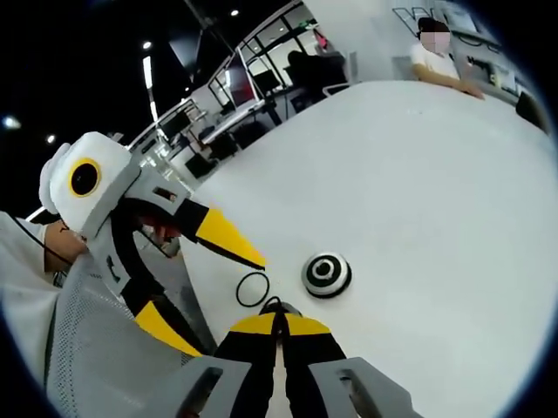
At what distance from the camera does the wheel at 326,273 appear? A rough figure will do.
15 cm
Point 243,100 from the wheel at 326,273, distance? A rough figure will do.
73 cm
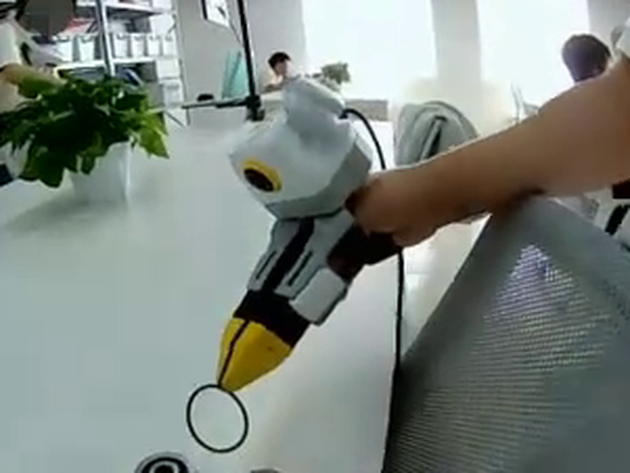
At what distance from the camera does point 536,314 appear? A rough figure will do.
26 cm
Point 289,1 from point 130,7, distance? A rough figure will do.
203 cm
